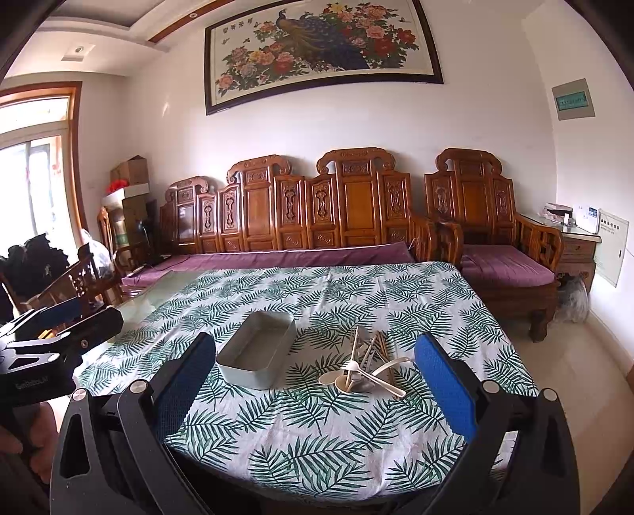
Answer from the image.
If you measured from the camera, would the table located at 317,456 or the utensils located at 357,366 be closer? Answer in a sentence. The nearer to the camera, of the table located at 317,456 and the utensils located at 357,366, is the table.
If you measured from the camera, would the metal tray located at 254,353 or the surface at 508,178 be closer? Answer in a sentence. The nearer to the camera, of the metal tray located at 254,353 and the surface at 508,178, is the metal tray located at 254,353.
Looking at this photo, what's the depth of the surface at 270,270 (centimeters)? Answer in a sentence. The distance between the lens and the surface at 270,270 is 100.7 centimeters.
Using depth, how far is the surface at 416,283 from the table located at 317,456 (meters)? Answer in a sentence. The 3D distance between the surface at 416,283 and the table located at 317,456 comes to 0.638 meters.
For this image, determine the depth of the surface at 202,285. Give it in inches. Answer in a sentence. The z-distance from the camera to the surface at 202,285 is 37.2 inches.
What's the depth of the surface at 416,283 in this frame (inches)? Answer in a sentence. From the lens, the surface at 416,283 is about 30.5 inches away.
